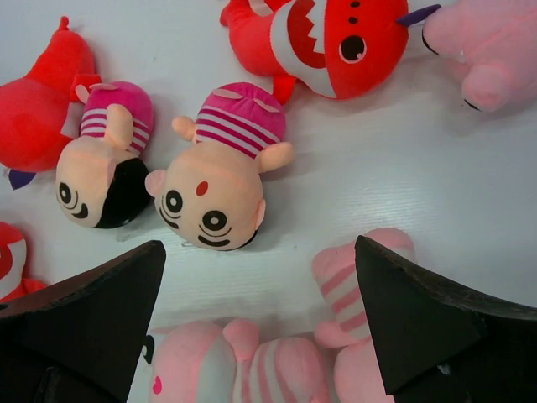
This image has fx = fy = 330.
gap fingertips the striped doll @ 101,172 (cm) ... 24.7
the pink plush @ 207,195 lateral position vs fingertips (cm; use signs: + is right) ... -5.0
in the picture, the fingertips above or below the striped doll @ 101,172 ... below
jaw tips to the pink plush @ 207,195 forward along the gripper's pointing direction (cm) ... 11.5
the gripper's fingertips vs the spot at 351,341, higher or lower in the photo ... higher
